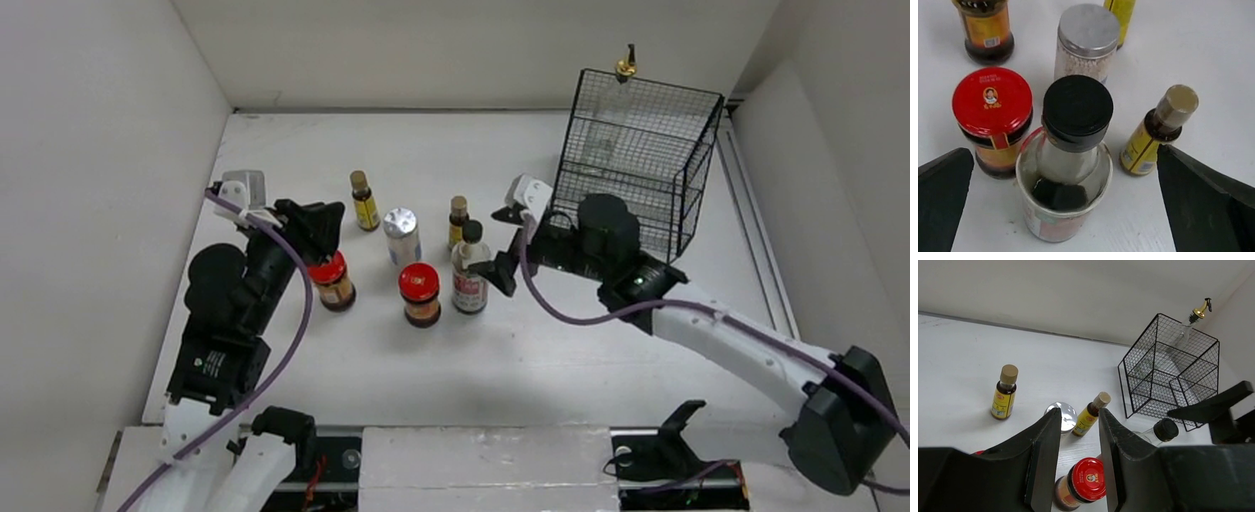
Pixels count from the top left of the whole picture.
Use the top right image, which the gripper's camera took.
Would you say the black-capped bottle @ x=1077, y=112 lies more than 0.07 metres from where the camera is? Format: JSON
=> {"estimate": true}
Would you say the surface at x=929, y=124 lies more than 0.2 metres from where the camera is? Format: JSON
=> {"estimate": true}
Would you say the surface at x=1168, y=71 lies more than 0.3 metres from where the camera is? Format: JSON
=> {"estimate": true}
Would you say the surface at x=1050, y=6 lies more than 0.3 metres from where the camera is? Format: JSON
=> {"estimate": true}
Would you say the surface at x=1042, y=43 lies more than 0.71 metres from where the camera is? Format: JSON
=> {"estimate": false}
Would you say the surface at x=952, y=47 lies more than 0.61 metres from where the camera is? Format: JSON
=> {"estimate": false}
